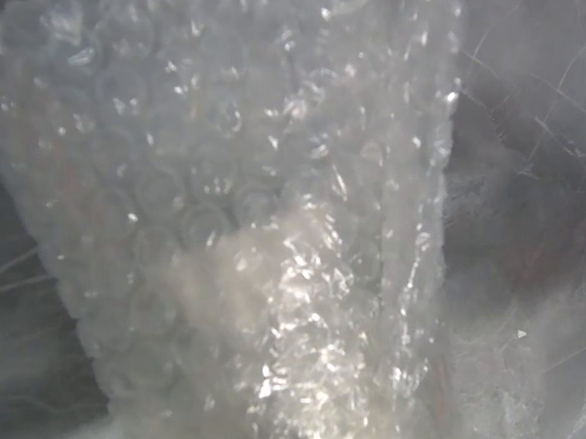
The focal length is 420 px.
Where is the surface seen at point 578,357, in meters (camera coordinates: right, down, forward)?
(0.159, 0.072, 0.209)

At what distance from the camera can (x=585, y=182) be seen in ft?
0.718

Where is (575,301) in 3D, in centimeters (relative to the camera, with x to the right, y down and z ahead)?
(15.6, 4.2, 21.0)

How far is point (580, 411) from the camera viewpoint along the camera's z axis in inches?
8.14

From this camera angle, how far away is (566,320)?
207 mm

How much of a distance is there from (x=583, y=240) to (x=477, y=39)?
118mm

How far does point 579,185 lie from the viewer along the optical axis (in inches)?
8.55

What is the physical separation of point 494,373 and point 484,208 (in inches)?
2.97

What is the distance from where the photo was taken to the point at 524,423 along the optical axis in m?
0.192

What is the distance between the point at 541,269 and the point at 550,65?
99 millimetres

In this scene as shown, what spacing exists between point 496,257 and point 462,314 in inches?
1.29

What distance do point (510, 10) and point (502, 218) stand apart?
0.094 meters

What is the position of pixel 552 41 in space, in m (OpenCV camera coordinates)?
(0.136, -0.086, 0.215)

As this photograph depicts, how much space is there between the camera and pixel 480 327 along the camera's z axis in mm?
186

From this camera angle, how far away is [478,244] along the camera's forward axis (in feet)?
0.618

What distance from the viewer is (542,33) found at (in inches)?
8.35

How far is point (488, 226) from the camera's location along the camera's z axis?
192 millimetres
